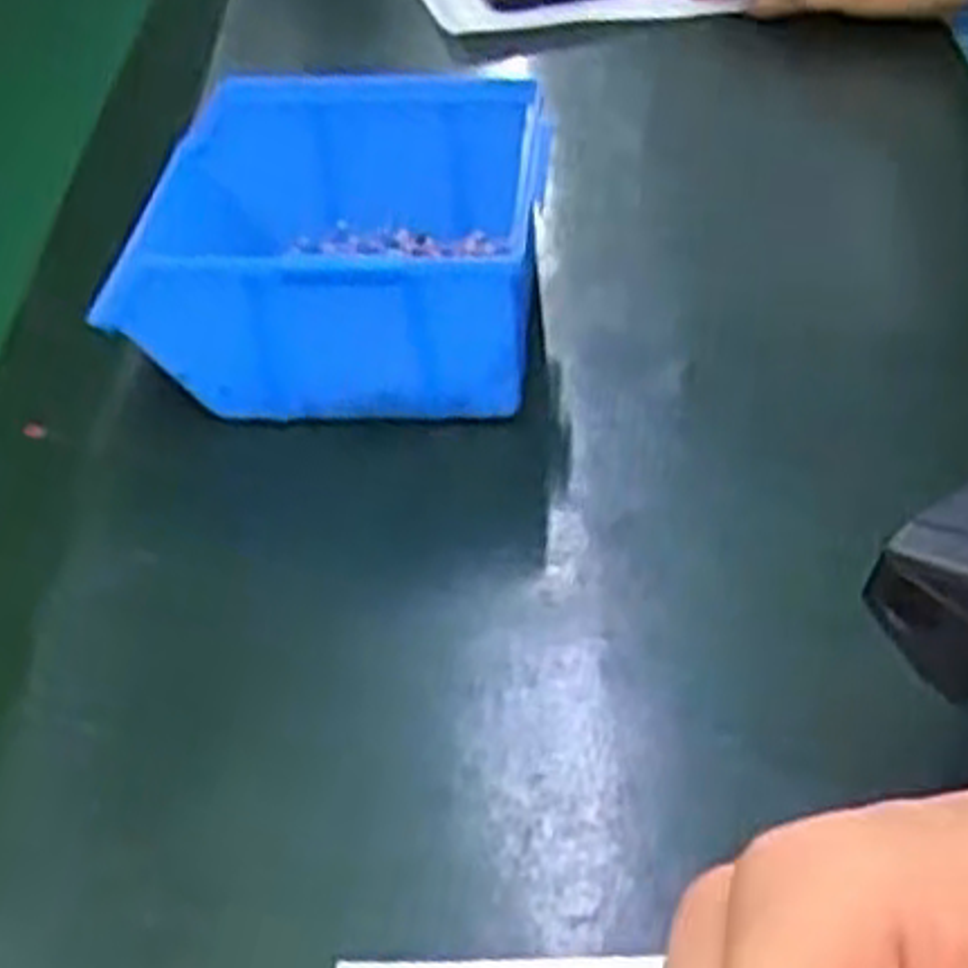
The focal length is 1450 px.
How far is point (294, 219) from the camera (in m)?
0.447
